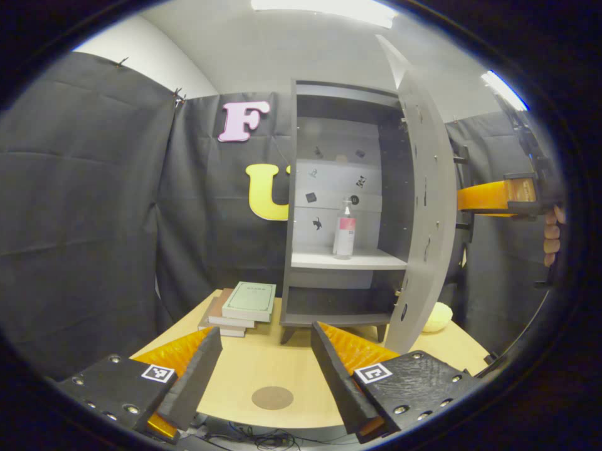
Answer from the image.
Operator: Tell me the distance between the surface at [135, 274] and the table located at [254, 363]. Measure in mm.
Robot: 766 mm
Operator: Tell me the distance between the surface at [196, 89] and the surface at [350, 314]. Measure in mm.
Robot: 2874 mm
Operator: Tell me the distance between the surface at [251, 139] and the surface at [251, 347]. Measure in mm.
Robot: 1137 mm
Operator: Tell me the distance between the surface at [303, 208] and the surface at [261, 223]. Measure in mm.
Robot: 277 mm
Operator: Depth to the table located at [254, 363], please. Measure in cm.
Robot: 46.7 cm
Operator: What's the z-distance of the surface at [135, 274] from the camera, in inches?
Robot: 28.4 in
